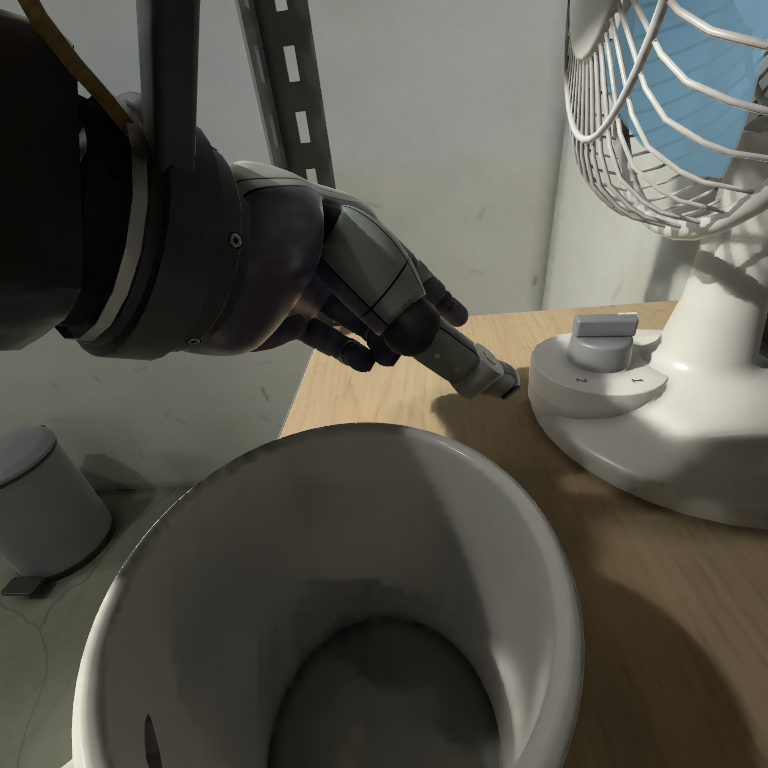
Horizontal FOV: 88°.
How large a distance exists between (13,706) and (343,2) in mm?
1530

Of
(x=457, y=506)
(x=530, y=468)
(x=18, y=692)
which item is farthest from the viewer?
(x=18, y=692)

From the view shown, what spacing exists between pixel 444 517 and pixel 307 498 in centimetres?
3.7

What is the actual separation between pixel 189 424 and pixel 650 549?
49.03 inches

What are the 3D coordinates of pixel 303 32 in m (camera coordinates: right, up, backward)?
(-0.055, 0.241, -0.271)

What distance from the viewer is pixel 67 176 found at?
0.250 feet

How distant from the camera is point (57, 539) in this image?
41.23 inches

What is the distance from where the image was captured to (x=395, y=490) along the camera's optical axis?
0.108m

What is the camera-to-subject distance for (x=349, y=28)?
685mm

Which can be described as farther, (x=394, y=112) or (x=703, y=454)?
(x=394, y=112)

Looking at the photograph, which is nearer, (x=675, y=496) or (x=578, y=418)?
(x=675, y=496)

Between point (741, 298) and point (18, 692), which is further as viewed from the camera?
point (18, 692)

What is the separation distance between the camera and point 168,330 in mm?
95

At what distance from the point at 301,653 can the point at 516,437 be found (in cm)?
15.5

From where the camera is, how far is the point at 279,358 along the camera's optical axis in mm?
1055

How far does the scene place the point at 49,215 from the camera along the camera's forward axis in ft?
0.241

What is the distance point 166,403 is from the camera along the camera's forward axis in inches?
45.39

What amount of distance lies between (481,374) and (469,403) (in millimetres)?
111

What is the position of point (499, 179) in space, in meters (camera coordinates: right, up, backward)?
(0.235, 0.416, -0.804)

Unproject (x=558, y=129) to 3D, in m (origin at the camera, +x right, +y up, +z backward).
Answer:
(0.333, 0.486, -0.754)

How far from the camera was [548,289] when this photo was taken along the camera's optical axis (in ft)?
2.947

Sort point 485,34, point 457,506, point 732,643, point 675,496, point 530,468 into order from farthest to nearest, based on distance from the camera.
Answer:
1. point 485,34
2. point 530,468
3. point 675,496
4. point 732,643
5. point 457,506

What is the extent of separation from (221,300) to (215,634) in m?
0.082
